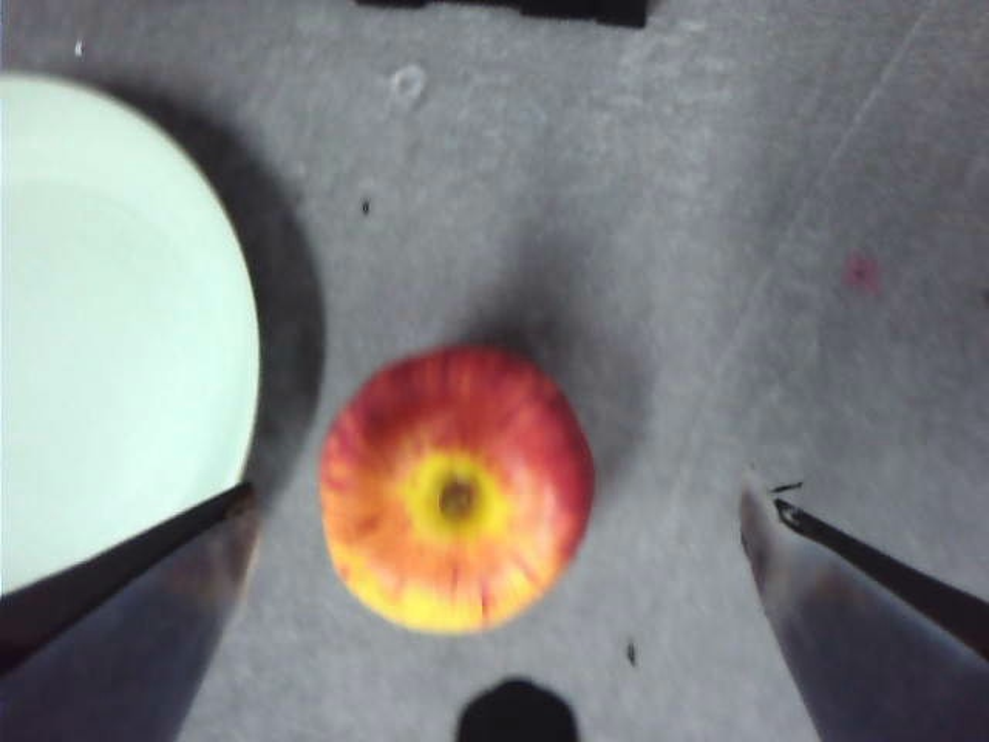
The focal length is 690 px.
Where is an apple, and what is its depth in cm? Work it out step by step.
Location: (458, 464)
Endpoints: (456, 347), (456, 631)
Apparent size = 631 - 347 = 284 px
Actual size: about 6.8 cm
Depth = focal length * actual size / apparent size = 690 * 6.8 / 284 = 16.5 cm
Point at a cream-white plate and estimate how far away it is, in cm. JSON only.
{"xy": [132, 317], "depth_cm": 24.5}
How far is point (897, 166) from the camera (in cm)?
21.8
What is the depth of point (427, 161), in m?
0.24
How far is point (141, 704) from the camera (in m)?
0.10
